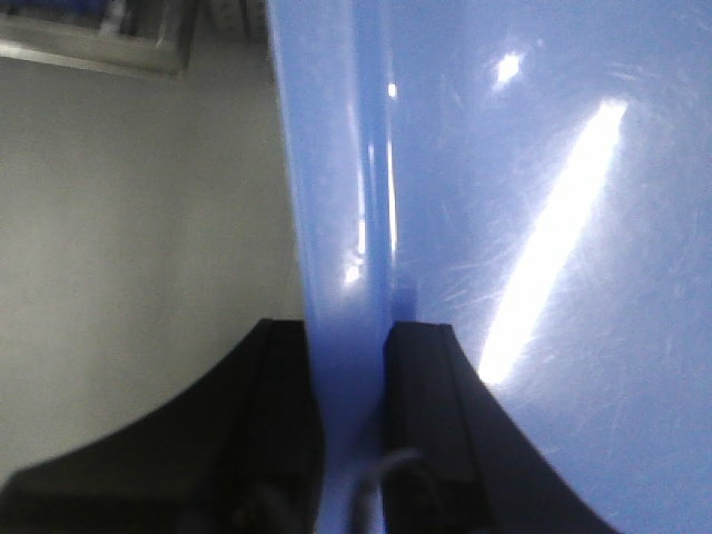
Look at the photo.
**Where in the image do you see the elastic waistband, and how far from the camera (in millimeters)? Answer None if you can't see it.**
None

**the depth at the spot at pixel x=473, y=442 in millimeters?**
77

**Find the blue tray and give the pixel. Answer None if you can't see it.**
x=534, y=223

**what depth is the spot at pixel x=300, y=66 at
(in millimeters)**
97

